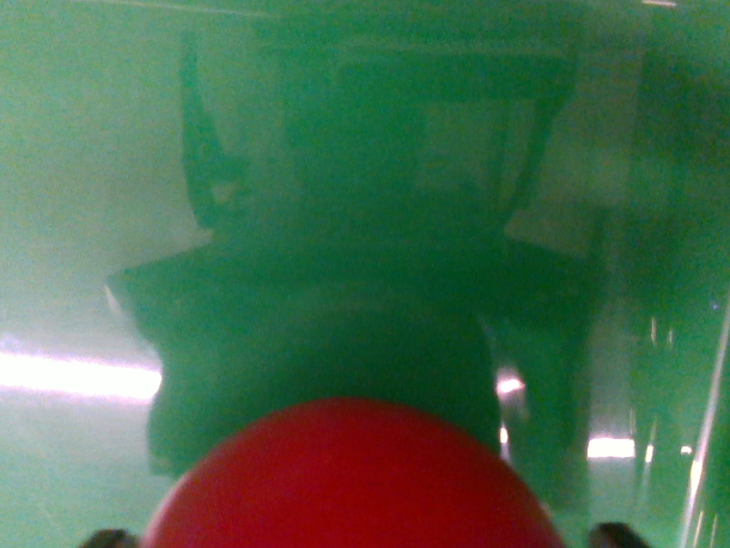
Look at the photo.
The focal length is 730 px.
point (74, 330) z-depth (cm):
14
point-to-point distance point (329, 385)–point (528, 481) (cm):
5
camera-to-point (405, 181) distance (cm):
14
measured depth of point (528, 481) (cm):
15
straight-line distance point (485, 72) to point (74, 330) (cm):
9
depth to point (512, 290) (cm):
14
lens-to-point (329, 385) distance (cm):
15
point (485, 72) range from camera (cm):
13
